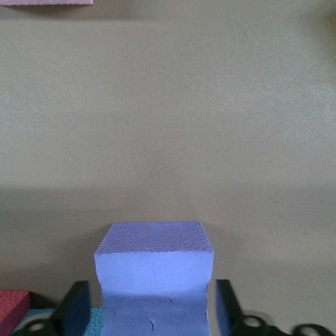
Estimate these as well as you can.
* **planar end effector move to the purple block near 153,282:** right 0.1 inches, then up 0.6 inches
